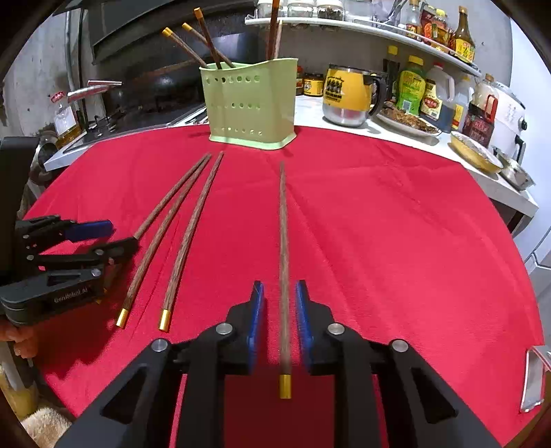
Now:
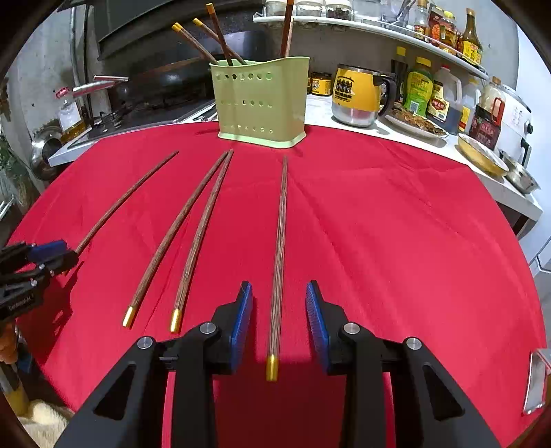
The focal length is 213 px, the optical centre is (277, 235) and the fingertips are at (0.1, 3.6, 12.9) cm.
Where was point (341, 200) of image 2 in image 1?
[329, 199]
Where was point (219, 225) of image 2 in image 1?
[208, 226]
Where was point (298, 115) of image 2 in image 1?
[287, 116]
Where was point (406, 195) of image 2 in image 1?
[395, 193]
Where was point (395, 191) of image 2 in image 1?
[384, 189]
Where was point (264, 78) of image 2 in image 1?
[252, 80]
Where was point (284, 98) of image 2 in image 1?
[273, 99]
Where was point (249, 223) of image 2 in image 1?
[237, 224]
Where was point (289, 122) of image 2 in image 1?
[278, 124]
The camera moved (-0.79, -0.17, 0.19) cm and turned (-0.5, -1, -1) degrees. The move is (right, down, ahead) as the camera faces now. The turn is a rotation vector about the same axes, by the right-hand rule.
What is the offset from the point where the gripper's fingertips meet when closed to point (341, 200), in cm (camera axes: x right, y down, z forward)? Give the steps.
In image 1: (329, 199)
Lens distortion: small
Corrected for the turn = (329, 199) rotated by (0.5, 1, 1) degrees = (334, 198)
Parallax in x = 334 − 341 = -7 px, too small to triangulate
Depth by eye ≈ 21.1 cm
Right of the camera ≈ 6.6 cm
Down from the camera ≈ -3.6 cm
Offset = (right, down, depth) − fingertips = (6.6, -3.6, 21.1) − (0.1, 3.6, 12.9) = (6.5, -7.2, 8.2) cm
Would the fingertips close on that exact spot? no
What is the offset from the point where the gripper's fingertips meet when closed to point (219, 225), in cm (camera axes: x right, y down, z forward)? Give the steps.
In image 1: (208, 226)
Lens distortion: small
Corrected for the turn = (208, 226) rotated by (0.5, 1, 1) degrees = (212, 223)
Parallax in x = 212 − 219 = -7 px, too small to triangulate
Depth by eye ≈ 18.8 cm
Right of the camera ≈ -5.3 cm
Down from the camera ≈ -0.9 cm
Offset = (right, down, depth) − fingertips = (-5.3, -0.9, 18.8) − (0.1, 3.6, 12.9) = (-5.4, -4.5, 5.9) cm
Would the fingertips close on that exact spot? no
